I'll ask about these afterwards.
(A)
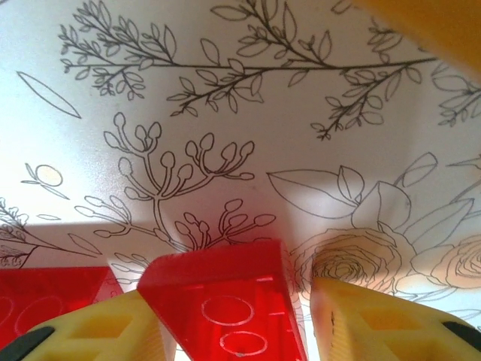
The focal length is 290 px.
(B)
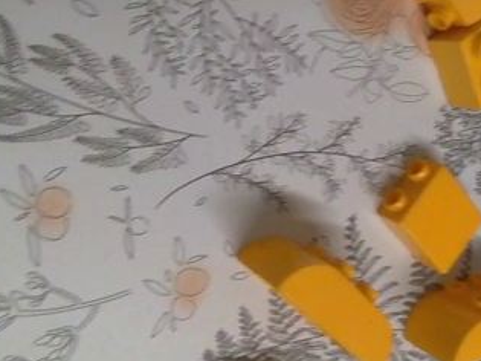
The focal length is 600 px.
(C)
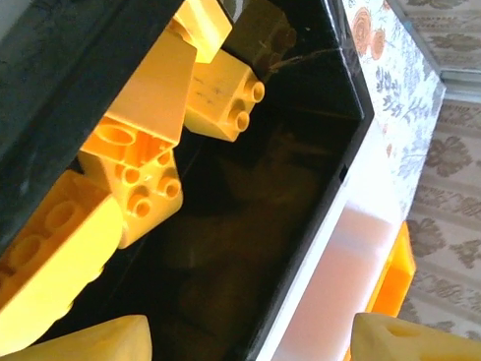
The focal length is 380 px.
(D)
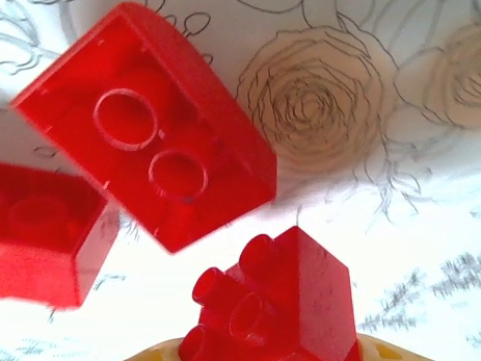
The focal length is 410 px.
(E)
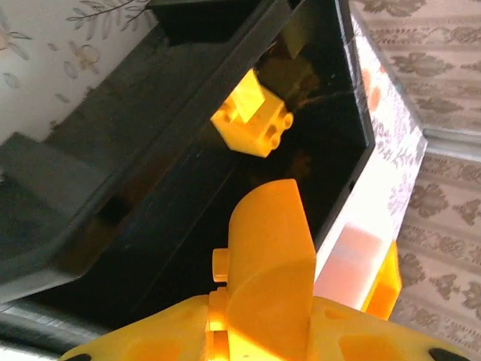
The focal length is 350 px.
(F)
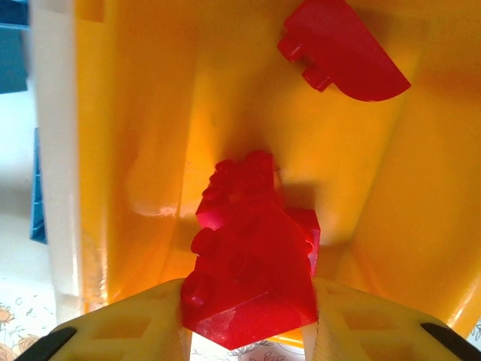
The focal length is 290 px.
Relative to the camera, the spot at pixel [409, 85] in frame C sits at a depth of 44.6 cm.
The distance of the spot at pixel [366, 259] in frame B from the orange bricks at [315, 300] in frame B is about 5.6 cm.
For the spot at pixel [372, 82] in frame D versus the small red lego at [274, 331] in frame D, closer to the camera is the small red lego at [274, 331] in frame D.
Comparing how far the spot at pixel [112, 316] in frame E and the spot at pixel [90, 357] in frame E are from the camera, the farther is the spot at pixel [112, 316] in frame E.
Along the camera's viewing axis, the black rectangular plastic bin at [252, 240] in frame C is 16.8 cm out.
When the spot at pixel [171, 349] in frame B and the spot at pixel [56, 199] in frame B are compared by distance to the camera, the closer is the spot at pixel [56, 199] in frame B.
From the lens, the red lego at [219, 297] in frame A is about 7.1 cm away.
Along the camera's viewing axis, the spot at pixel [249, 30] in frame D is 9.4 cm out.
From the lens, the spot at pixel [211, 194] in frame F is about 11.6 cm away.
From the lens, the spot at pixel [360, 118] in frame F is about 13.9 cm away.
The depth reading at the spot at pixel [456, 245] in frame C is 60.2 cm.
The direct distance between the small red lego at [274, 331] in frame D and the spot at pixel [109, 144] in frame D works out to 5.1 cm.
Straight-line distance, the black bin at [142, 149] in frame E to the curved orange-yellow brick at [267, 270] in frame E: 4.4 cm.
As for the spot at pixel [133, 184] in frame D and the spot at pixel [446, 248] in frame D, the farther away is the spot at pixel [446, 248] in frame D.
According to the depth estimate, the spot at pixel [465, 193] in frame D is 11.1 cm from the camera.
